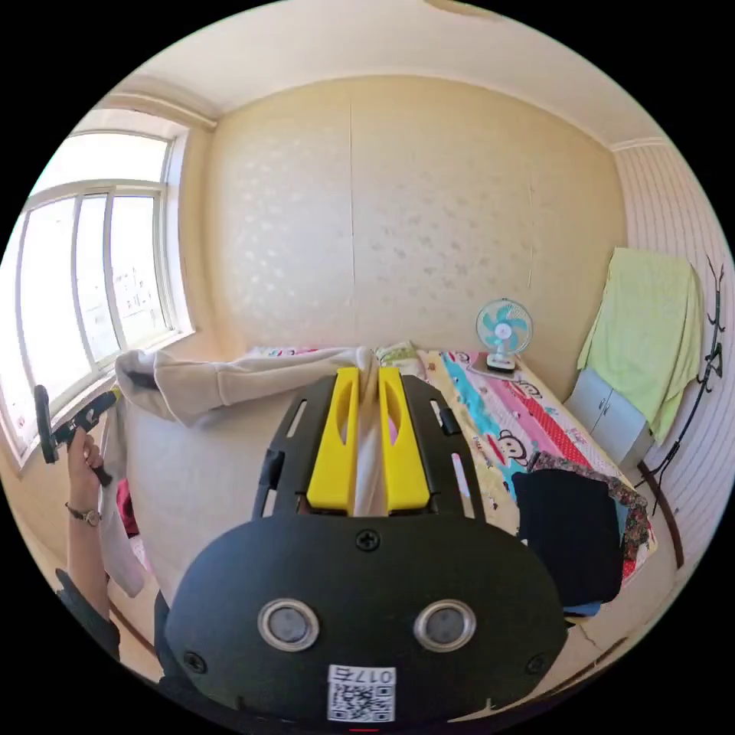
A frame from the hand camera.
Q1. How far does the camera sit from the spot at 396,357?
A1. 128.3 centimetres

Q2. Estimate the camera's range to the spot at 343,549.
A2. 4.3 centimetres

Q3. the depth at the spot at 318,537?
A3. 4.5 centimetres

